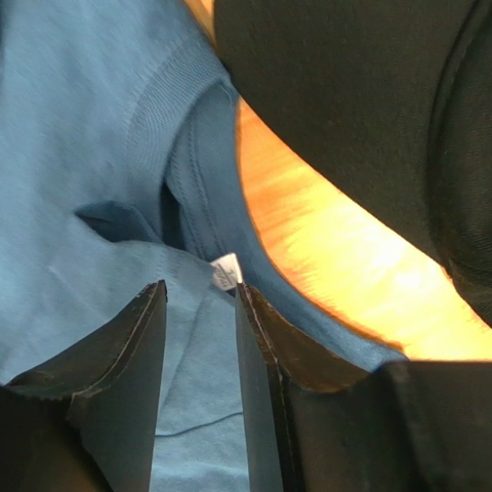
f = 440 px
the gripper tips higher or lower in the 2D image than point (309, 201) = lower
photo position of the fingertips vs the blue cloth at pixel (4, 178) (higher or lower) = lower
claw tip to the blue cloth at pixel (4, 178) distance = 11.5 centimetres
